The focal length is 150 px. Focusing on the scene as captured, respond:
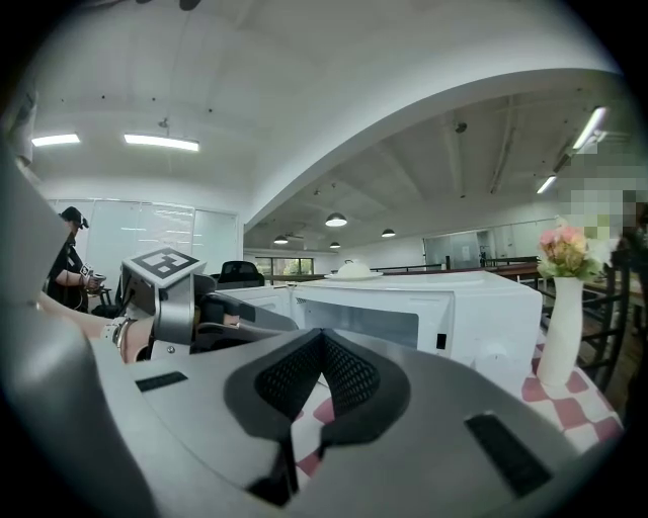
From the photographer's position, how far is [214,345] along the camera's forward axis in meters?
0.106

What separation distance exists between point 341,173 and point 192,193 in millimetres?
3328

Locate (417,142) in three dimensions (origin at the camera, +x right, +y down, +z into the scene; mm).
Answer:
(1783, -2254, 2306)

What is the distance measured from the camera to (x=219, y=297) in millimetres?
126

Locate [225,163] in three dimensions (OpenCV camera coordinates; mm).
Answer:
(-2260, -2110, 2747)

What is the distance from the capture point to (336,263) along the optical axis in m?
6.068

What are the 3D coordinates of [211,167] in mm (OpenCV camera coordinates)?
(-2536, -1987, 2617)

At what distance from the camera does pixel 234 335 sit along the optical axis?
0.112 metres

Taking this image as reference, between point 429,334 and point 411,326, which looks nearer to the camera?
point 429,334

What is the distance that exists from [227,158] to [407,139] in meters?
3.720

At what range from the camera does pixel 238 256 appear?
10.231ft

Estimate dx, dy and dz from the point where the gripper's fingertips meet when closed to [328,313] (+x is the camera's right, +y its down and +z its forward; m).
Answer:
(0.015, 0.129, 0.376)

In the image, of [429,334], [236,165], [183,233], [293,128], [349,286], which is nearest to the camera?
[429,334]

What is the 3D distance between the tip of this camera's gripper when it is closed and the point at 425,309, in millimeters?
155

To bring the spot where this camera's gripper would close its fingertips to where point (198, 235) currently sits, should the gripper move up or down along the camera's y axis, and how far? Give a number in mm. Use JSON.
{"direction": "up", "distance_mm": 504}

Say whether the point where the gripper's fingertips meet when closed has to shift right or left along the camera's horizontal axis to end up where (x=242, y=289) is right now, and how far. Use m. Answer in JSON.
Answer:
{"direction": "left", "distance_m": 0.169}

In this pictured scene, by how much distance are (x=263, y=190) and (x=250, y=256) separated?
325.4 centimetres

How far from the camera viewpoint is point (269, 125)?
2.070 meters

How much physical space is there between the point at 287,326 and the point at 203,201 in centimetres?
370.4

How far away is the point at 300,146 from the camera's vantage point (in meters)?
1.766

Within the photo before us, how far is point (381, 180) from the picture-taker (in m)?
3.640

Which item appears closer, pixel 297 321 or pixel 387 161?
pixel 297 321

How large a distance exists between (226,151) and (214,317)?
3.786 meters

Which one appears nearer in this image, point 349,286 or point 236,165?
point 349,286

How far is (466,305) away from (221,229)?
370.6cm

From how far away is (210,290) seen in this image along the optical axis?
0.123m

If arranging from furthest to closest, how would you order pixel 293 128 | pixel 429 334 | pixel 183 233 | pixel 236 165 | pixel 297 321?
pixel 236 165, pixel 183 233, pixel 293 128, pixel 297 321, pixel 429 334
